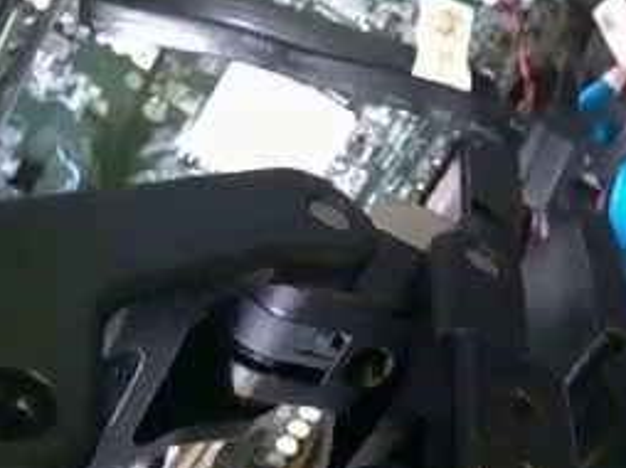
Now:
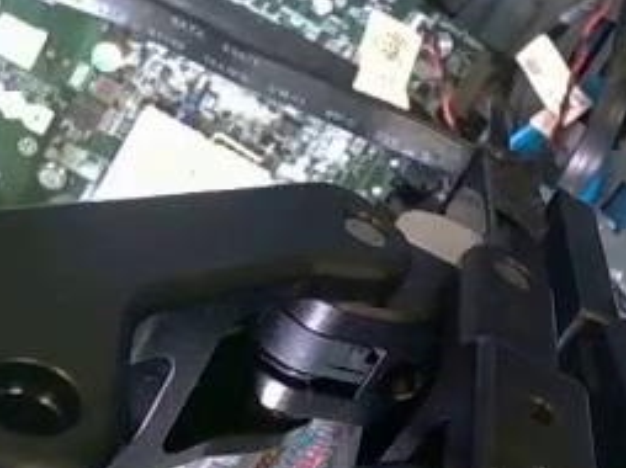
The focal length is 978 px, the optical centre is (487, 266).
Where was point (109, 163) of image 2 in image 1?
[206, 100]
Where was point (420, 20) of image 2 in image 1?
out of view
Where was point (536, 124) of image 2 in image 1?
[608, 79]
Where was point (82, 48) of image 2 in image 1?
out of view
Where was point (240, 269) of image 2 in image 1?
moved
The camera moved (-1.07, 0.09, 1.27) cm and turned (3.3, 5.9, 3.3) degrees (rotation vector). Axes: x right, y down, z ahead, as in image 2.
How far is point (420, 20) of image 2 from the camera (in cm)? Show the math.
Same point in image 1: out of view, so can't triangulate
Depth: about 30.4 cm
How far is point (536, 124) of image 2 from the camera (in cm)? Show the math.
Same point in image 1: (608, 79)
Lens distortion: small
With the camera's turn undone = (608, 79) rotated by (-3.3, -5.9, -3.3) degrees = (497, 134)
Disparity in x = 497 - 536 = -39 px
Pixels from centre = 497 - 487 = 10 px
Depth = (focal length * move right - pixels from centre * move ahead) / disparity = (978 * (-1.07) - 10 * 1.27) / (-39) = (-1046.46 - 12.7) / (-39) = -1059.16 / (-39) = 27.2 cm
